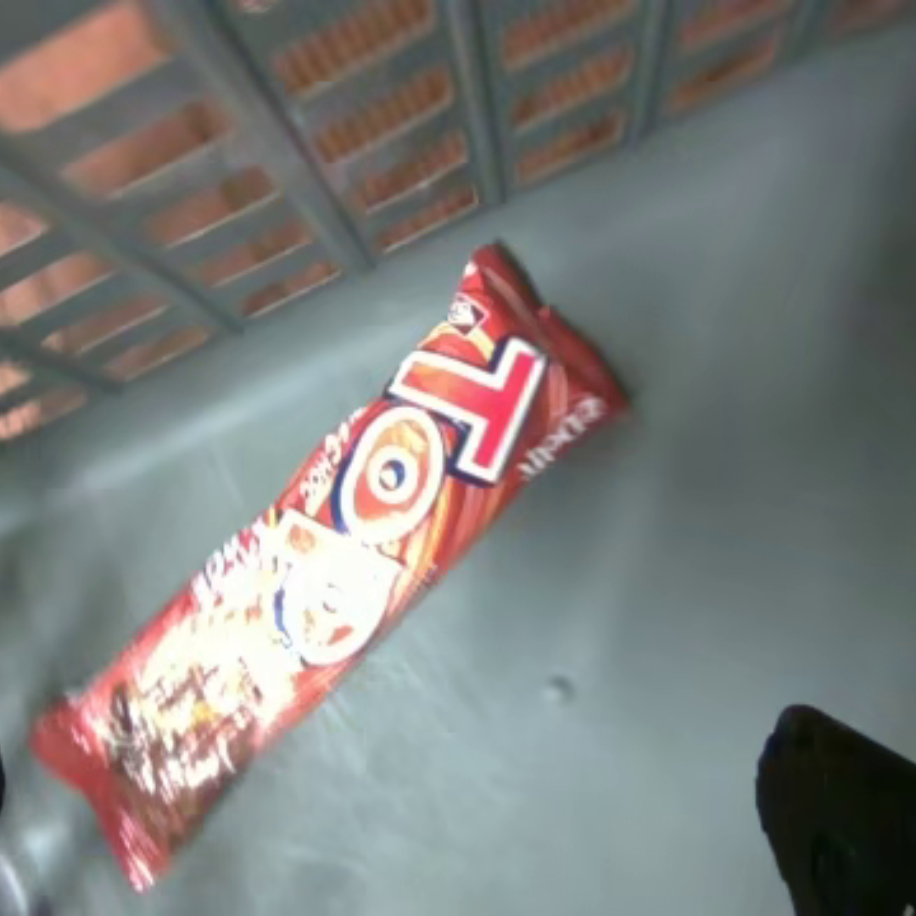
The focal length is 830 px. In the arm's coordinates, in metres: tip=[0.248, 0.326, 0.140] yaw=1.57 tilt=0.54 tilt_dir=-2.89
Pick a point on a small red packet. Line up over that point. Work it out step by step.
Small red packet: at (505, 390)
Where the gripper would land: (439, 619)
Gap right in the image: about 0.018 m
Gap up in the image: about 0.058 m
Image right, in the arm's axes = (cos(yaw), sin(yaw)) = (cos(1.57), sin(1.57)) = (0.001, 1.000)
Image up, in the arm's axes = (-sin(yaw), cos(yaw)) = (-1.000, 0.001)
Move = gap right * image right + gap up * image up = 0.018 * (0.001, 1.000) + 0.058 * (-1.000, 0.001) = (-0.058, 0.018) m
Target = tip + move = (0.248, 0.326) + (-0.058, 0.018) = (0.190, 0.344) m
Distance to move = sqrt((-0.058)^2 + 0.018^2) = 0.061 m
Already lined up (within 0.02 m)? 0.061 >= 0.02, so no
